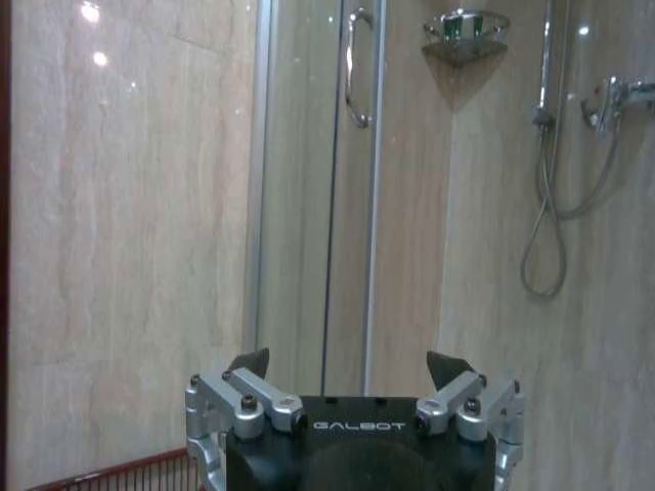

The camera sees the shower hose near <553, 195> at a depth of 42.6 in.
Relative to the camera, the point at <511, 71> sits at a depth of 47.9 in.
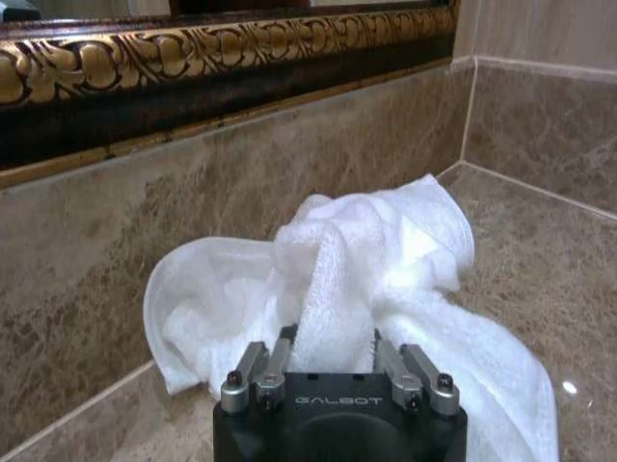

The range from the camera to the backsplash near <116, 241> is 7.3 in.
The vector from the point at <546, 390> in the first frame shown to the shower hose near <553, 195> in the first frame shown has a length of 18.7 in.
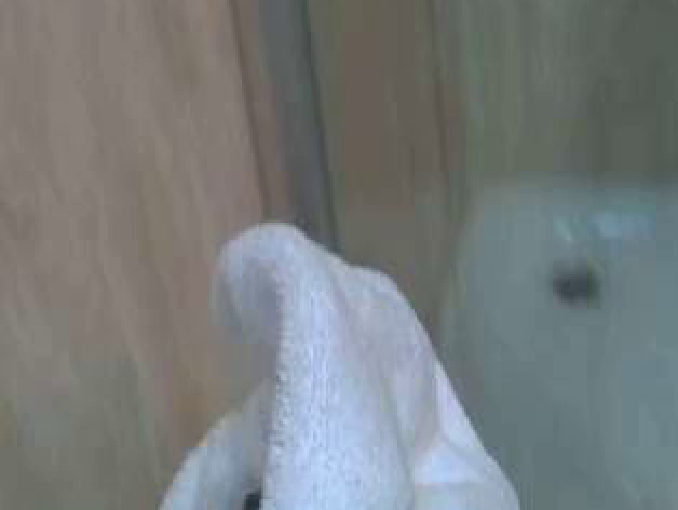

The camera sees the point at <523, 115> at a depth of 19.2 in.
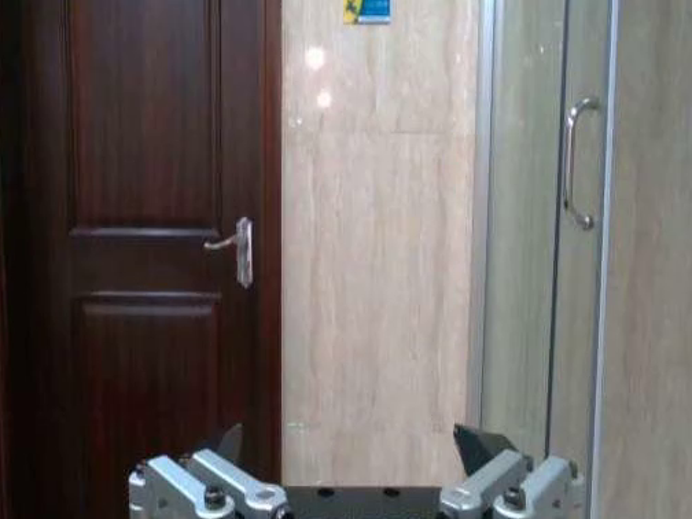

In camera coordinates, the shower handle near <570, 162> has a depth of 31.2 in.
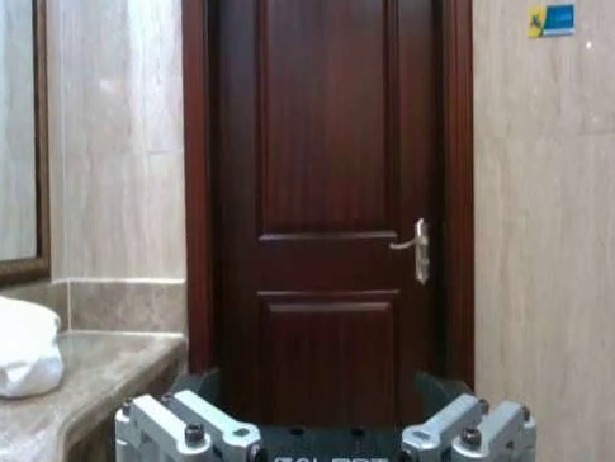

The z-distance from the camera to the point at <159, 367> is 39.5 in.
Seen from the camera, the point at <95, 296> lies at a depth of 47.2 in.
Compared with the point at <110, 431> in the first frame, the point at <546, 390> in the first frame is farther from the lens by 10.6 in.
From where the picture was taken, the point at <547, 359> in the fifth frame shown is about 45.8 in away.
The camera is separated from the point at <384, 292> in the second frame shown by 8.1 in.
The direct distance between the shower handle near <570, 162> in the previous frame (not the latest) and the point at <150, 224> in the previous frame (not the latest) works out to 41.8 in.
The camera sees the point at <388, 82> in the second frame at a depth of 12.2 in.
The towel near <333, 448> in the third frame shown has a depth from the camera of 6.8 in.
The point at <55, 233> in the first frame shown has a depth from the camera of 28.9 in.
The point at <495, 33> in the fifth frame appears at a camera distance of 46.6 in.
